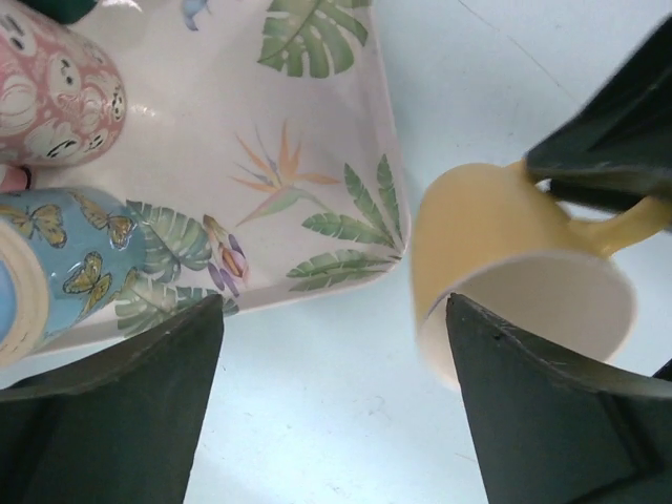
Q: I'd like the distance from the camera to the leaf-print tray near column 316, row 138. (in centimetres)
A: 28.9
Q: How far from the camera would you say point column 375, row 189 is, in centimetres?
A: 29.8
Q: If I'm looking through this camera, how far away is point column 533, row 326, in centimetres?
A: 18.1
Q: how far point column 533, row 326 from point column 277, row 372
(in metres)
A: 0.207
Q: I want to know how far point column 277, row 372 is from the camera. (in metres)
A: 0.325
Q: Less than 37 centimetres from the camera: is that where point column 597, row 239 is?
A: Yes.
